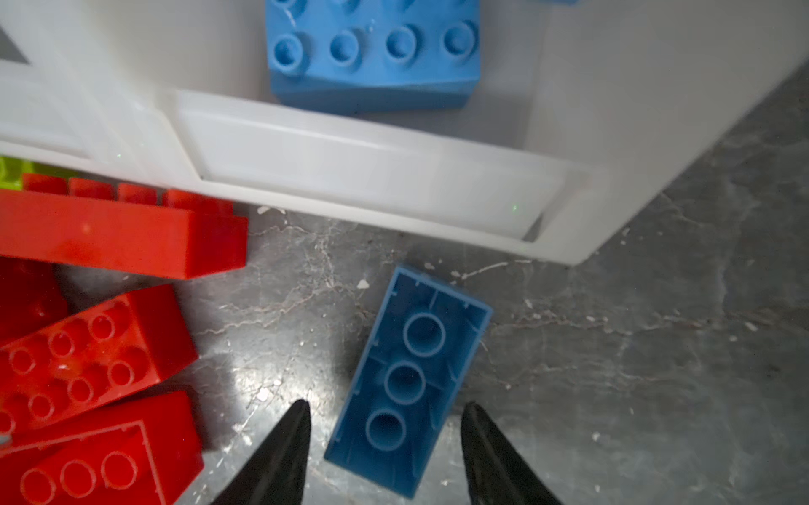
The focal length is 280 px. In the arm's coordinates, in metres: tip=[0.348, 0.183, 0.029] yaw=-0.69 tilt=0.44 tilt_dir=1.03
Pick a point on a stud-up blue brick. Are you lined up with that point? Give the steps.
Stud-up blue brick: pixel (358, 57)
Going straight down, the gripper lands at: (386, 413)
Error right in the image ~ -0.006 m
Error up in the image ~ 0.103 m
Image right, in the arm's axes = (cos(yaw), sin(yaw)) = (cos(-0.69), sin(-0.69)) = (0.771, -0.637)
Image up, in the arm's axes = (-sin(yaw), cos(yaw)) = (0.637, 0.771)
Move = error right * image right + error up * image up = -0.006 * (0.771, -0.637) + 0.103 * (0.637, 0.771) = (0.061, 0.083) m
Target = tip + move = (0.348, 0.183) + (0.061, 0.083) = (0.409, 0.266) m
Length of the move = sqrt(0.061**2 + 0.083**2) = 0.103 m
Lined up (within 0.02 m)? 0.103 >= 0.02, so no
